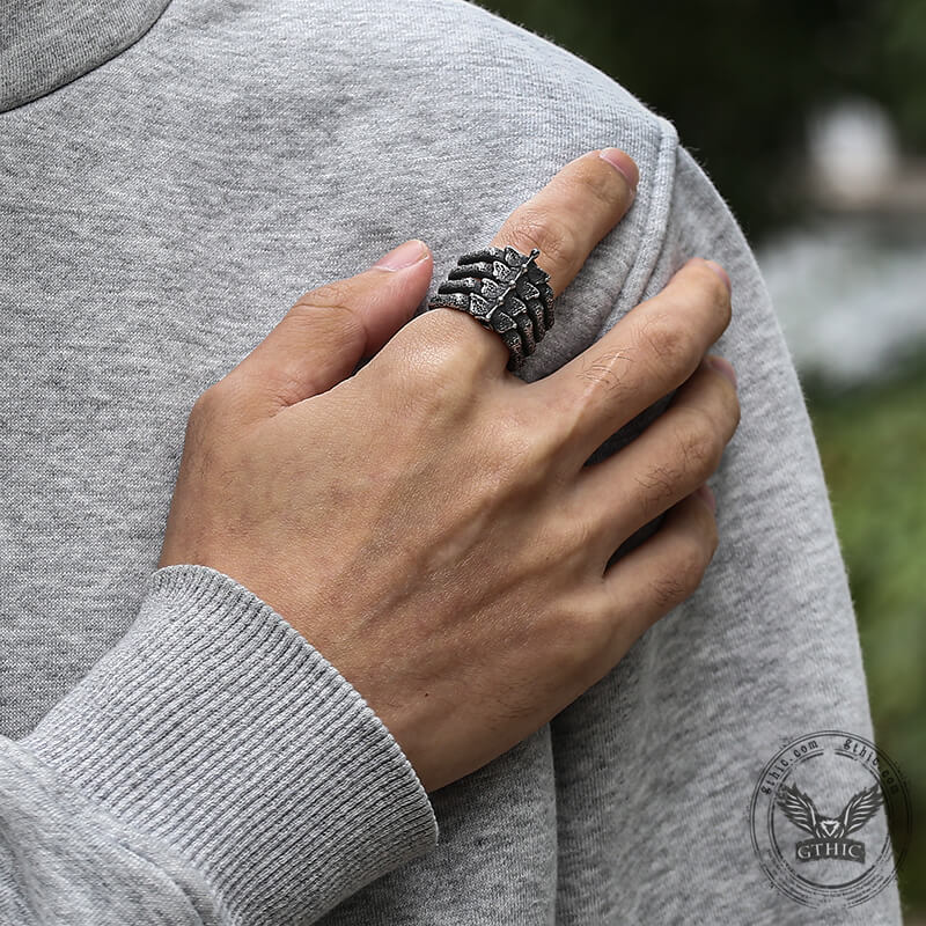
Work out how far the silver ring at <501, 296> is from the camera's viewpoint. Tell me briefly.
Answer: Around 41.4 cm.
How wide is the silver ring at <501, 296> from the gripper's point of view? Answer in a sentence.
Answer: It measures about 2.6 cm.
